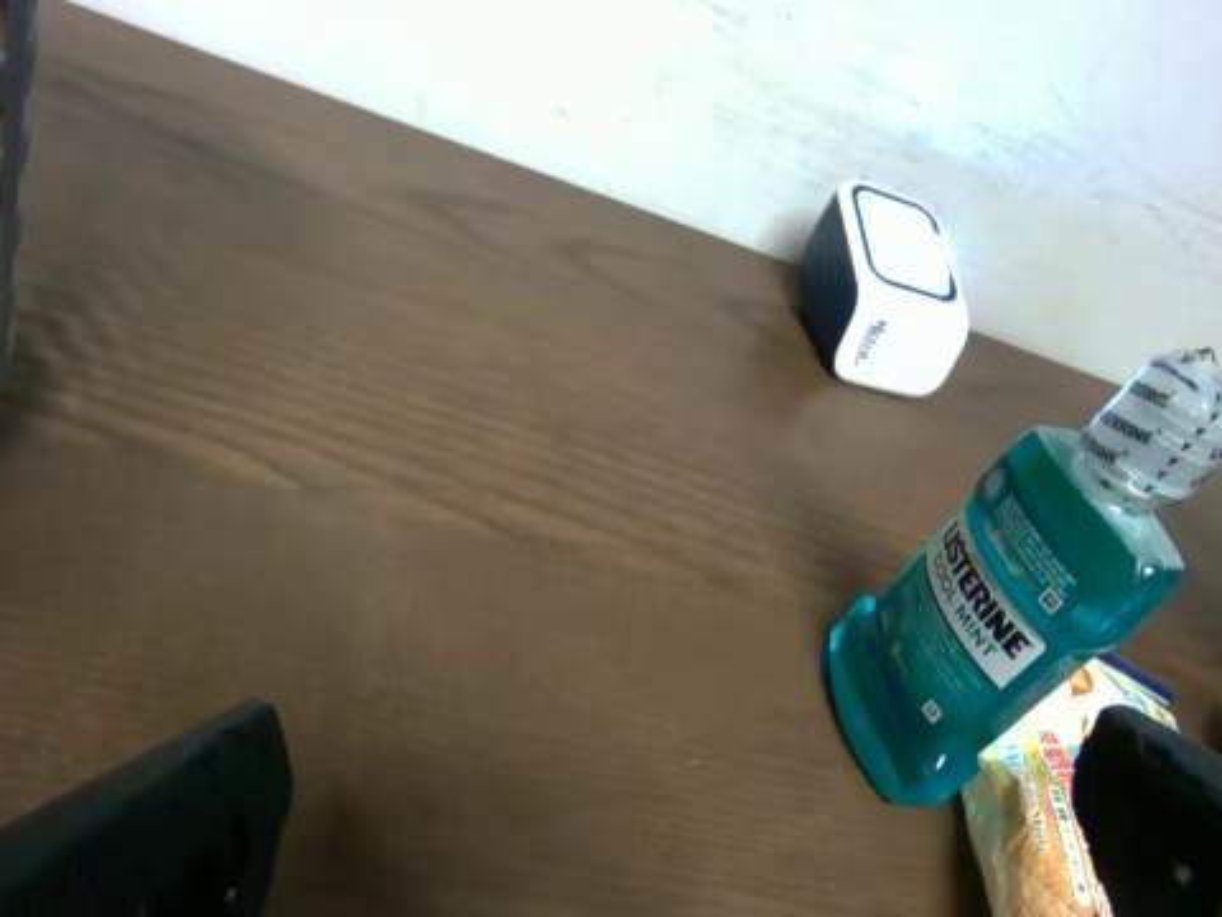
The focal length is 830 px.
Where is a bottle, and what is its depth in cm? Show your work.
Pixel: (1047, 569)
Edges: (971, 494), (1119, 642)
Size in pixels = sqrt((1119 - 971)**2 + (642 - 494)**2) = 209 px
Real size ~ 6.2 cm
Distance from the camera = focal length * real size / size in pixels = 830 * 6.2 / 209 = 24.6 cm
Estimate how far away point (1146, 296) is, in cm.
68.2
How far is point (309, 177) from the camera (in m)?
0.454
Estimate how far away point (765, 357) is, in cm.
51.2
